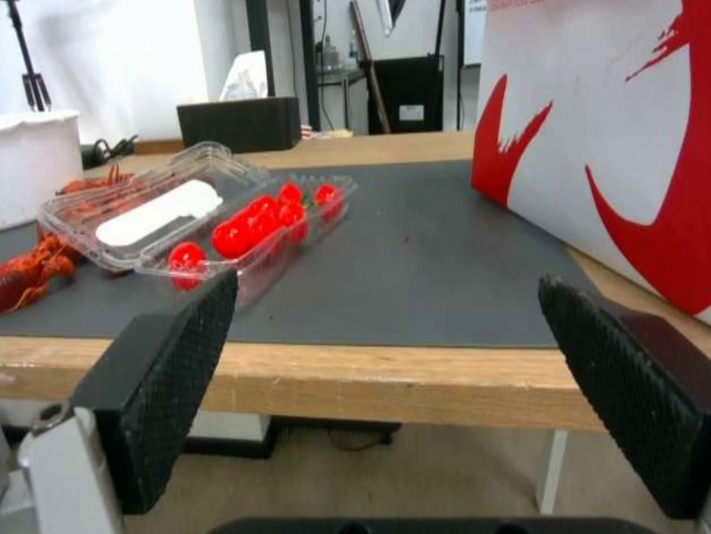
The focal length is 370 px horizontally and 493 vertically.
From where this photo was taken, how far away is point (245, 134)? 0.739 meters
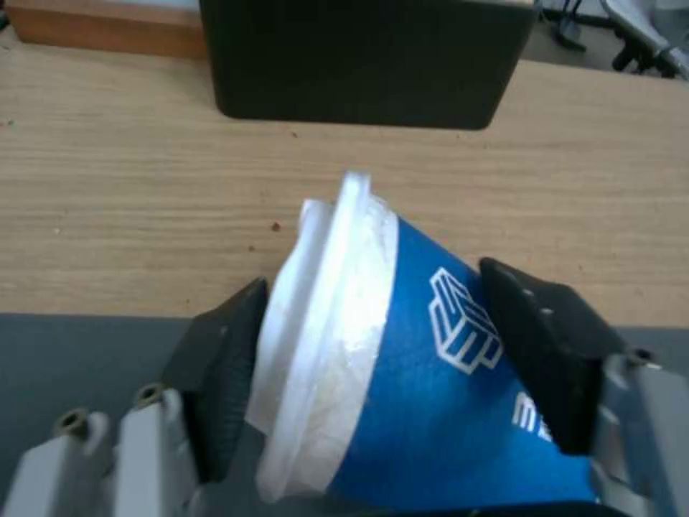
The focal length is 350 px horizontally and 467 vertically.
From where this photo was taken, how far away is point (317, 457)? 0.104 meters
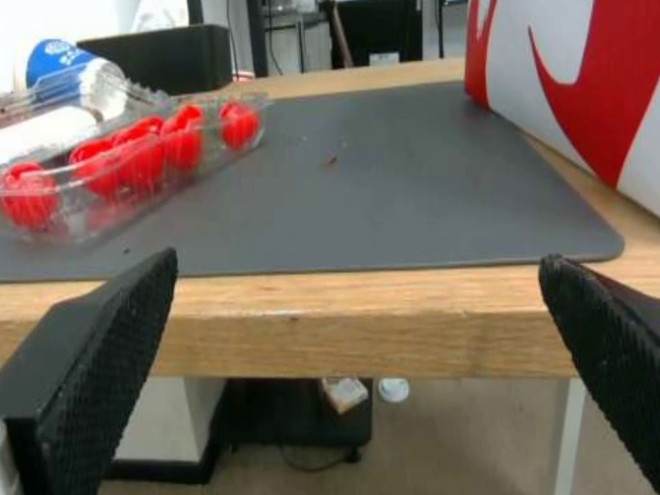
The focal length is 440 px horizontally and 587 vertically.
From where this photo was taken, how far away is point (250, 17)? 1.212 meters
